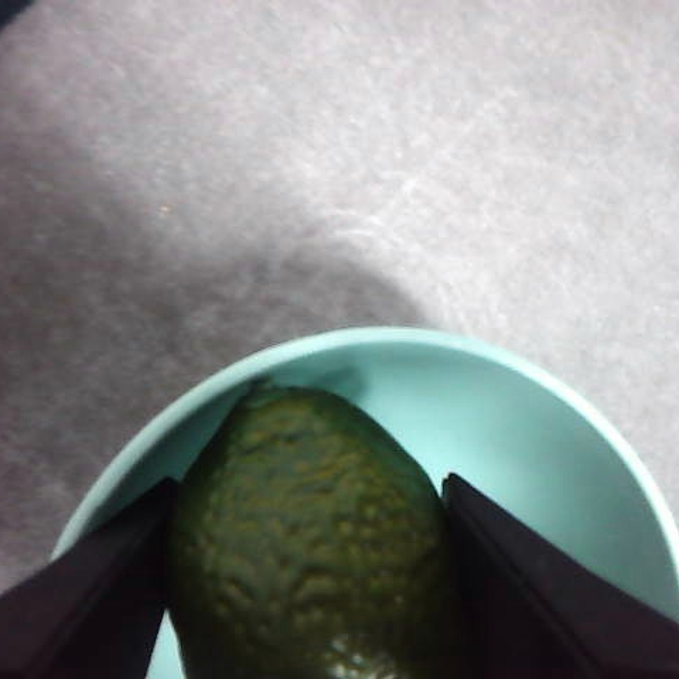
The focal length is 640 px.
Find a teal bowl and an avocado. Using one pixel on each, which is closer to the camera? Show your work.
Teal bowl: pixel (474, 410), depth: about 14.9 cm
Avocado: pixel (310, 552), depth: about 8.7 cm
Comparison: 8.7 < 14.9
Closer: avocado
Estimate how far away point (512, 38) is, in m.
0.186
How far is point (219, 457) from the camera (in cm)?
10.2
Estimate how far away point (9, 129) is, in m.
0.153
